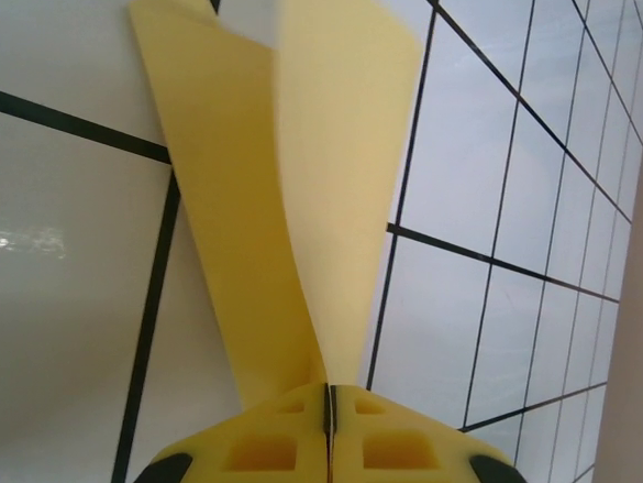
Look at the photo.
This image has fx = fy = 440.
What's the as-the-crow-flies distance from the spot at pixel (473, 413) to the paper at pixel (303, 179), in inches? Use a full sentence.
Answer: distance from the spot at pixel (473, 413) to the paper at pixel (303, 179) is roughly 7.6 inches
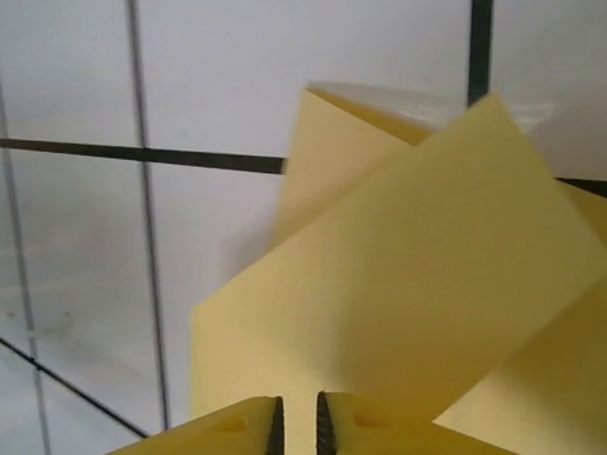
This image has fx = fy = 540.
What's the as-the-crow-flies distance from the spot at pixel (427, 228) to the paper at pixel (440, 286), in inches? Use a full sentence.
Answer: distance from the spot at pixel (427, 228) to the paper at pixel (440, 286) is roughly 0.4 inches
